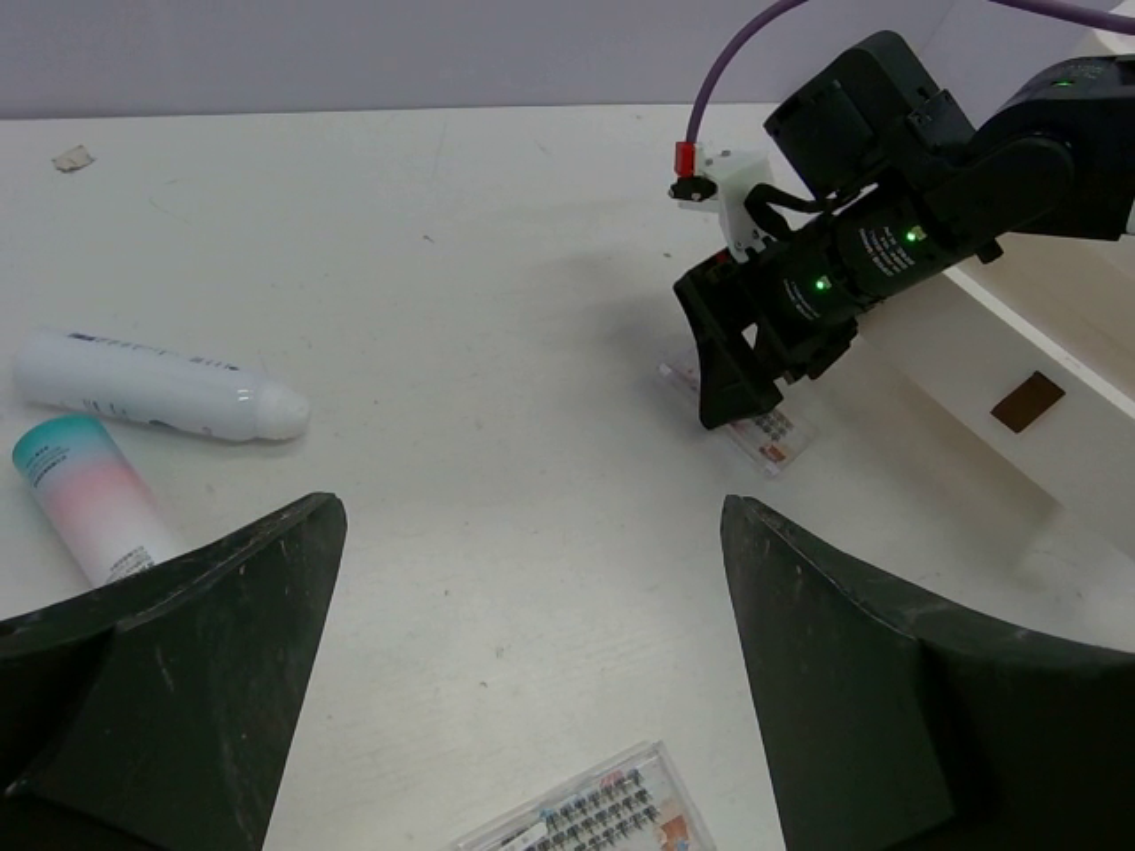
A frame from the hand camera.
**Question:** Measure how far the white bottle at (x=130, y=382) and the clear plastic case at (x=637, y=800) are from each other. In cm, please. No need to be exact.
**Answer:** 36

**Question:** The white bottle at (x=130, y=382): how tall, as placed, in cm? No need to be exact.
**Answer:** 4

